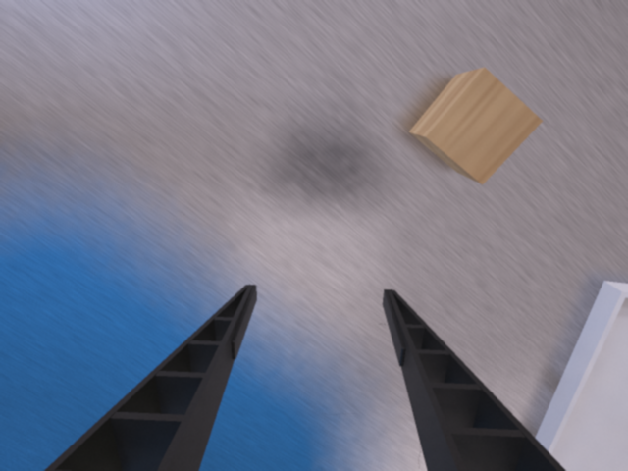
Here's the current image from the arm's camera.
The hand-frame displacement from the fingertips to the cube near (x=475, y=125) is 0.066 meters right, 0.060 meters up and 0.041 meters forward.
The surface at (x=547, y=234) is located 0.149 meters from the end effector's fingertips.
Laterally, the surface at (x=267, y=249) lies away from the gripper tips by 0.033 meters left.
Lining the jaws up with the surface at (x=290, y=434) requires a translation of 0.022 meters left and 0.159 meters down.
The range from the camera to the surface at (x=267, y=249) is 0.212 meters.
